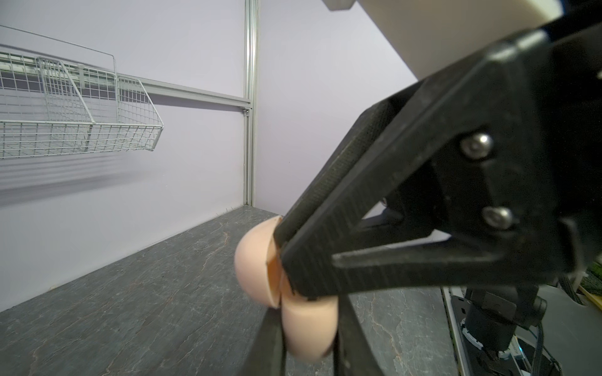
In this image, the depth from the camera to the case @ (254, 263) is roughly 7cm.
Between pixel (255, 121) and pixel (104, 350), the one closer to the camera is pixel (104, 350).
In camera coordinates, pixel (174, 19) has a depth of 55cm.
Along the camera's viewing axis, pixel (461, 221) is 7cm out.
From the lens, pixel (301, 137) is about 80cm away.
